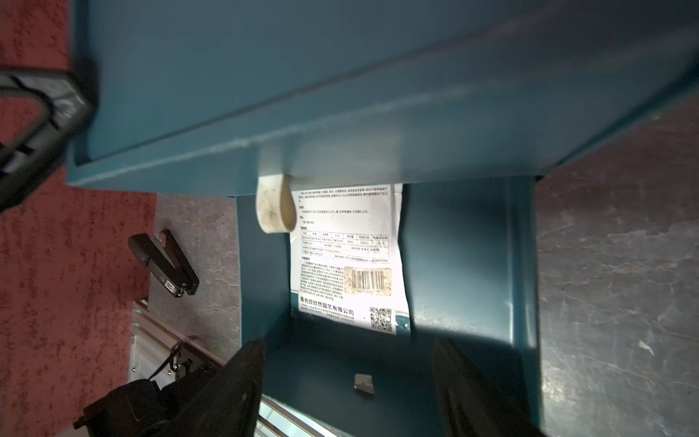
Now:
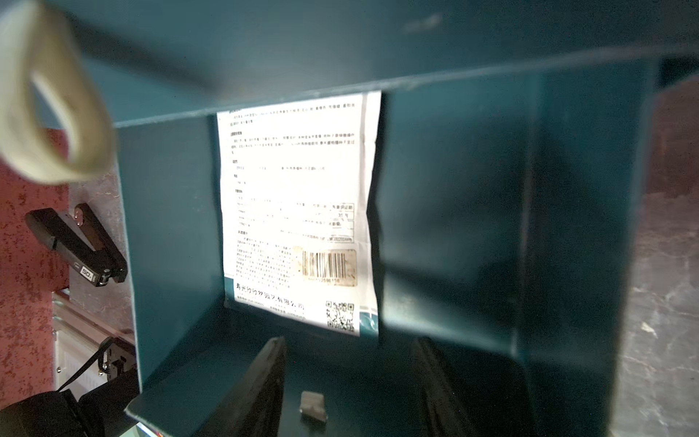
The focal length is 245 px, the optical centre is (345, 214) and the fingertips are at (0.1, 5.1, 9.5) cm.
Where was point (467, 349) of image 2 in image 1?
[479, 344]
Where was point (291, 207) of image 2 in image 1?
[343, 238]
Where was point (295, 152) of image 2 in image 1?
[345, 200]
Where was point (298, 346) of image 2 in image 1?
[349, 344]
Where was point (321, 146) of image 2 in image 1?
[364, 196]
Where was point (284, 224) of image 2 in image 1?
[337, 251]
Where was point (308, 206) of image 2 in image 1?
[355, 238]
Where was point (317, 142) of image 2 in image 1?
[361, 193]
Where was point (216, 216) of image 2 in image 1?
[286, 247]
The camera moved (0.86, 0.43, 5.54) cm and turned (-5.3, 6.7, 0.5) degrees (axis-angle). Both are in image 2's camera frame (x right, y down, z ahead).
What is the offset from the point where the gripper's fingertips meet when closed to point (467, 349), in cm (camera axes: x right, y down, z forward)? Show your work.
In image 1: (479, 344)
Lens distortion: small, but non-square pixels can throw off triangulation
Depth by eye ≈ 11.8 cm
Right of the camera ≈ 5.9 cm
Down from the camera ≈ 6.0 cm
Offset = (right, down, depth) − fingertips = (5.9, 6.0, 11.8) − (0.1, 5.1, 9.5) = (5.8, 0.9, 2.3) cm
Is that point where the fingertips would close? no
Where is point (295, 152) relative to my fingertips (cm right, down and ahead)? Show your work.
In image 1: (345, 200)
Lens distortion: small
Without the rotation = (345, 200) rotated by (5.3, -6.7, -0.5) degrees = (316, 177)
Parallax in y = 177 − 152 = 25 px
Pixels from centre = 177 − 214 = -37 px
Depth = (focal length × move down − pixels from centre × move ahead) ÷ parallax = (245 × 0.43 − (-37) × 5.54) ÷ 25 = (105.35 − (-204.98)) ÷ 25 = 310.33 ÷ 25 = 12.4 cm
Right of the camera ≈ -2.5 cm
Down from the camera ≈ -2.9 cm
Offset = (right, down, depth) − fingertips = (-2.5, -2.9, 12.4) − (0.1, 5.1, 9.5) = (-2.6, -8.0, 2.9) cm
Is that point where the fingertips would close? no
